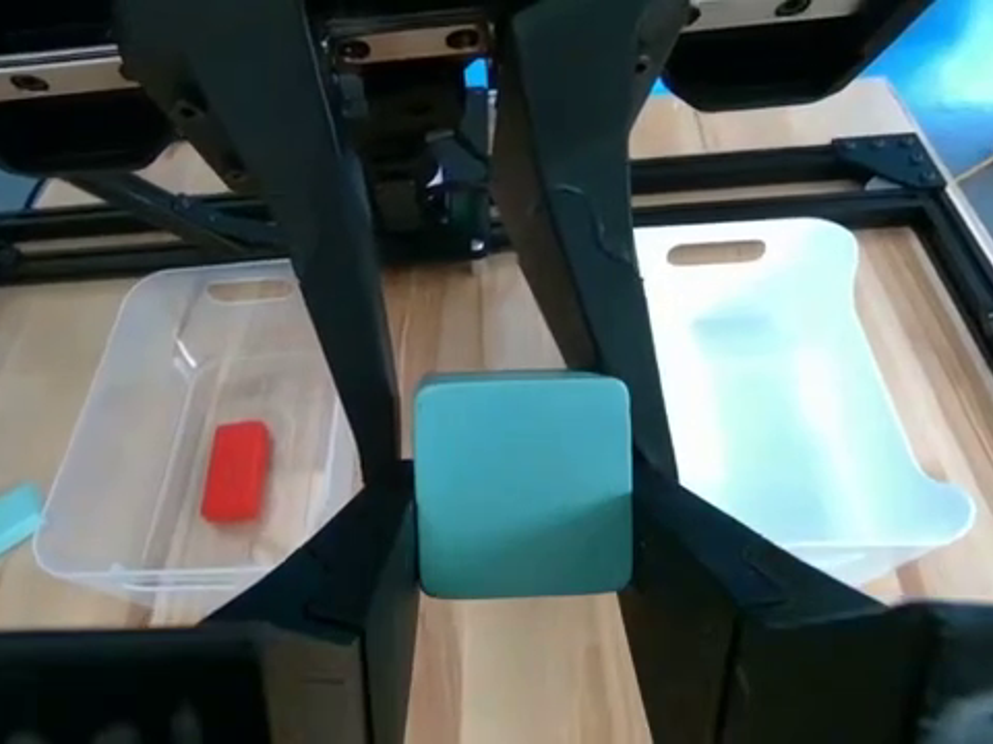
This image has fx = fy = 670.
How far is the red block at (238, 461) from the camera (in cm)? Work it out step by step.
Physical span ~ 6.3 cm
Endpoints: (227, 521), (246, 422)
Span in pixels = sqrt((246 - 227)**2 + (521 - 422)**2) = 101 px
Distance = focal length * physical span / span in pixels = 670 * 6.3 / 101 = 41.8 cm
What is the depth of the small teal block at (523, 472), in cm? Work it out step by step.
Physical span ~ 3.1 cm
Endpoints: (520, 372), (527, 595)
Span in pixels = sqrt((527 - 520)**2 + (595 - 372)**2) = 223 px
Distance = focal length * physical span / span in pixels = 670 * 3.1 / 223 = 9.3 cm
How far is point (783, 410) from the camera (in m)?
0.40
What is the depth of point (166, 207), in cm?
48.9
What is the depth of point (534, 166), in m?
0.11
